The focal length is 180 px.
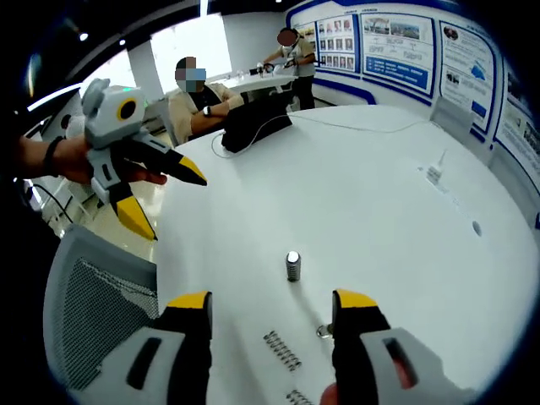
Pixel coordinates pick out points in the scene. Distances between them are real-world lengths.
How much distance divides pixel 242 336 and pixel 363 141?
50.3 centimetres

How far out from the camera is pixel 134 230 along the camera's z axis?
0.420 ft

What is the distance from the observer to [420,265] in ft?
0.57

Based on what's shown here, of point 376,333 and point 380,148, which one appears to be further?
point 380,148

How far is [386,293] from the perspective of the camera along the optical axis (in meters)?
0.16

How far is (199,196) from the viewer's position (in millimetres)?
339

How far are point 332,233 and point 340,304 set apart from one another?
0.17m

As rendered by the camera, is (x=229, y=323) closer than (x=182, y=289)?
Yes

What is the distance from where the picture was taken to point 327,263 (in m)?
0.21

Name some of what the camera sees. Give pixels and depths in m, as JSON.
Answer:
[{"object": "springs", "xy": [282, 348], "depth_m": 0.142}]

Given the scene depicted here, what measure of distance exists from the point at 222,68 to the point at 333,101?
2.50 meters

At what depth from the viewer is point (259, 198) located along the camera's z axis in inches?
12.28

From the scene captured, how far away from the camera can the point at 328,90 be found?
108.62 inches

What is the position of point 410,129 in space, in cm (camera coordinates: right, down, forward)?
(53.9, -28.9, 48.6)

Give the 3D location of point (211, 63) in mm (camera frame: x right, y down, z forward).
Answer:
(-1283, -3049, 2867)

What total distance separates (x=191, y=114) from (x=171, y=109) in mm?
136

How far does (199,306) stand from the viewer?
79 mm

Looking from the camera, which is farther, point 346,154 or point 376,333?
point 346,154
